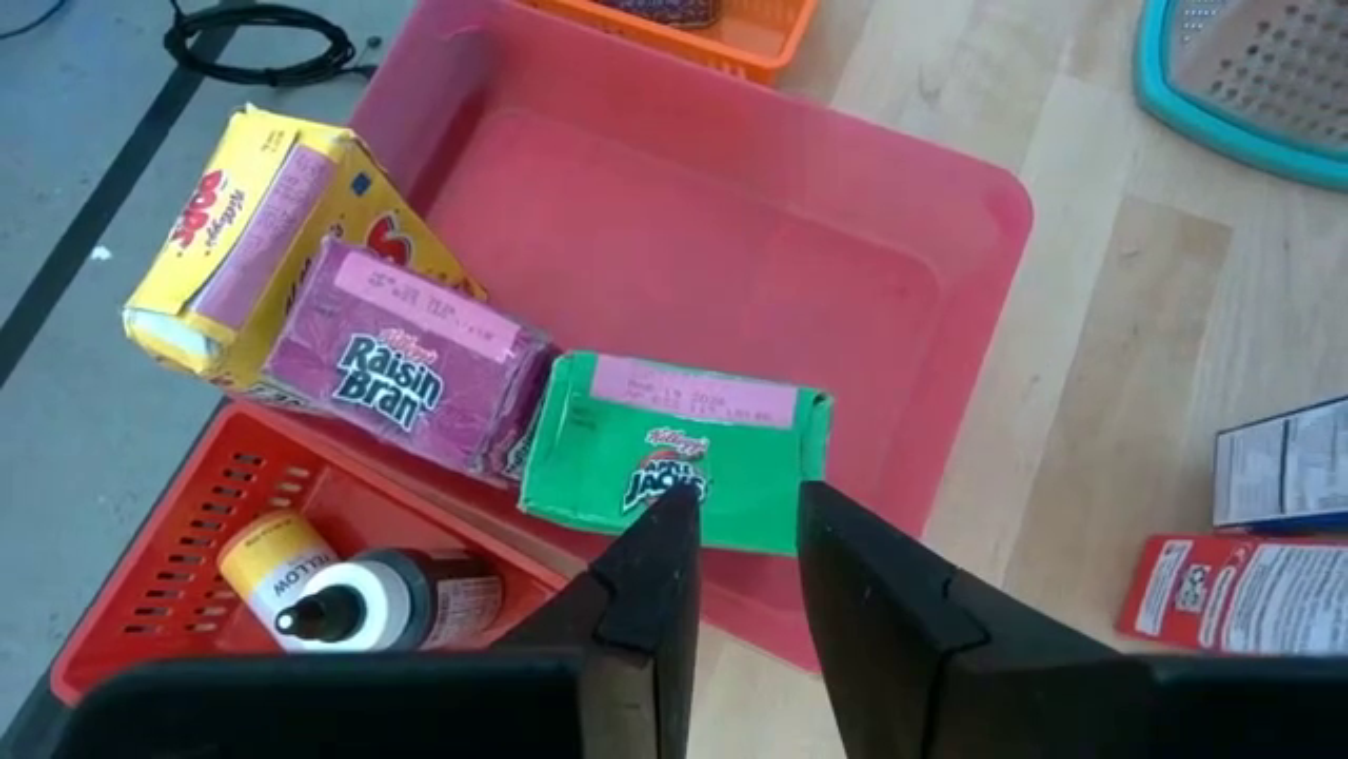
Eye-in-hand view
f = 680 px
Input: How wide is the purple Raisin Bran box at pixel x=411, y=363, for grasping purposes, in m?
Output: 0.042 m.
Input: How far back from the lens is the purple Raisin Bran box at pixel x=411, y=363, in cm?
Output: 17.8 cm.
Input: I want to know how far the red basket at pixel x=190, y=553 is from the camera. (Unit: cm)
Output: 25.3 cm.
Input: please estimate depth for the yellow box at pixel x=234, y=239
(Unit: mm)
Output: 179 mm.
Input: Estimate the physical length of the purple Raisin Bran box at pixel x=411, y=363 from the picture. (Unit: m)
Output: 0.071 m.
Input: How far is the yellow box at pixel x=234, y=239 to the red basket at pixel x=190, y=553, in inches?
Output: 5.6 in.
